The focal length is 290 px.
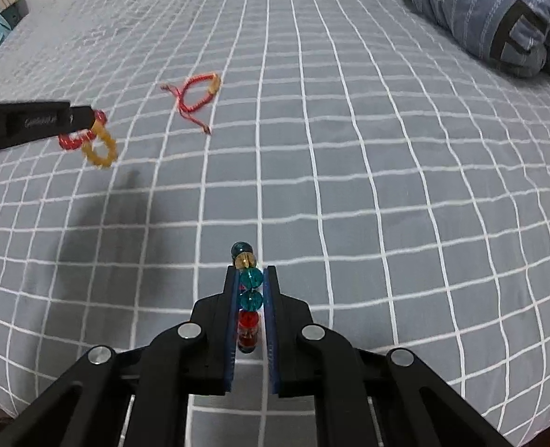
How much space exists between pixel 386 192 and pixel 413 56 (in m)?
0.256

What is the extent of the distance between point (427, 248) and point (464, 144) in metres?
0.131

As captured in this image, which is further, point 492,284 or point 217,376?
point 492,284

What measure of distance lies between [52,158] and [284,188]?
0.977ft

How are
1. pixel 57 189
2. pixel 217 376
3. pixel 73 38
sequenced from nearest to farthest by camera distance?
pixel 217 376
pixel 57 189
pixel 73 38

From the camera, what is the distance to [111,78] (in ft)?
1.195

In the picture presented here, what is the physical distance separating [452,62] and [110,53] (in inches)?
23.79

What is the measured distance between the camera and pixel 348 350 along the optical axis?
0.222 feet

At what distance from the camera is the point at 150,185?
0.825ft

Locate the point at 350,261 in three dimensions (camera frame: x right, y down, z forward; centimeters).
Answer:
(5.7, 2.9, 21.2)

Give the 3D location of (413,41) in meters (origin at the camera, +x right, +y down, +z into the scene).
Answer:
(0.237, -0.294, 0.367)

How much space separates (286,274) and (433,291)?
4.51 inches

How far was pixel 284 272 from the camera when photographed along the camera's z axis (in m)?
0.211

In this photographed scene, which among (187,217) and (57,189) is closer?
(187,217)

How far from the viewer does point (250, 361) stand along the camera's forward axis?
0.179 meters

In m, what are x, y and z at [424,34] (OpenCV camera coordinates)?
(0.282, -0.335, 0.390)

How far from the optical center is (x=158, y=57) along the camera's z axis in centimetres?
37.8

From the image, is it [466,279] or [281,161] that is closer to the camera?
[466,279]

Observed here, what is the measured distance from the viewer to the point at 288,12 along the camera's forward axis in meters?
0.437

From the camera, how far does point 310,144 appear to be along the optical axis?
26.3 centimetres

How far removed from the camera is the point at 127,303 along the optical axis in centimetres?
20.2

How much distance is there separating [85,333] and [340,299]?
20.4cm

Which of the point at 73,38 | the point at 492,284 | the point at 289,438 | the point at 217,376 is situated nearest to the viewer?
the point at 217,376
